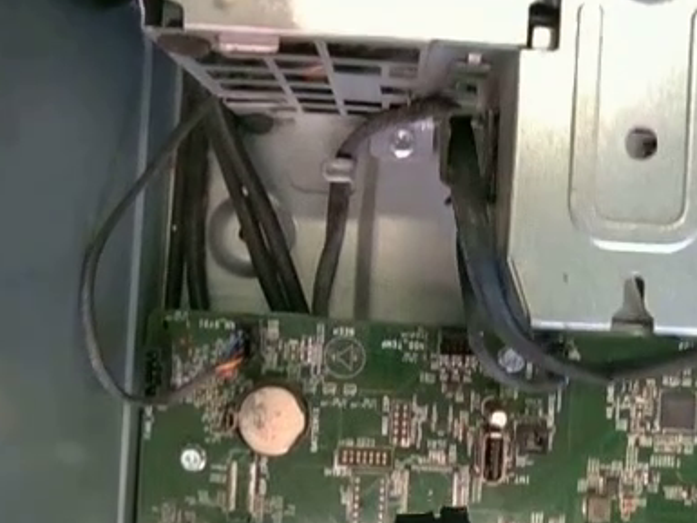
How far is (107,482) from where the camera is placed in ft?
0.670

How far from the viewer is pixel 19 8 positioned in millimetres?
141

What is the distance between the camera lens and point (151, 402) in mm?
202

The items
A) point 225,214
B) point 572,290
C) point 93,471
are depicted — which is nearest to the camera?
point 572,290

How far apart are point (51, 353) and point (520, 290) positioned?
0.105 metres

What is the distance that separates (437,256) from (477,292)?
78 mm

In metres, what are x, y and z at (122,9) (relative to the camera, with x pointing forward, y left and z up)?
(0.190, 0.059, 0.066)

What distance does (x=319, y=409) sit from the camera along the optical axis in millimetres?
219

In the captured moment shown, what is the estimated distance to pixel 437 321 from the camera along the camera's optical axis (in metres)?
0.229

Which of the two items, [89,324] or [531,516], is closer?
[89,324]

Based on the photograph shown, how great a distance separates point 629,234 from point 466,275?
0.039 meters

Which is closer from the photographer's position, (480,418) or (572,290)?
(572,290)

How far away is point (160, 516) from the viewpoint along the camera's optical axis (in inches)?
8.73

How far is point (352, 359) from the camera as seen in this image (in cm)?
21.8

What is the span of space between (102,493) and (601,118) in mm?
162

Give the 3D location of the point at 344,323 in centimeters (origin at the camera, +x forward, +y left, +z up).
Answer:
(21.9, 0.1, -1.9)

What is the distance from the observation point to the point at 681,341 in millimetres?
211

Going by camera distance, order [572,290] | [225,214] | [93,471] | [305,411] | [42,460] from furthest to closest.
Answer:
[225,214], [305,411], [93,471], [42,460], [572,290]

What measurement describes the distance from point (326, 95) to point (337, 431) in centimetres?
9.9

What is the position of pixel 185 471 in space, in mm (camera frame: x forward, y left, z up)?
(221, 49, -63)

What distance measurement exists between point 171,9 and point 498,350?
0.437 ft

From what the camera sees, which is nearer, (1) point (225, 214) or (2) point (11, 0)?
(2) point (11, 0)

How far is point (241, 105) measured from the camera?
215 millimetres
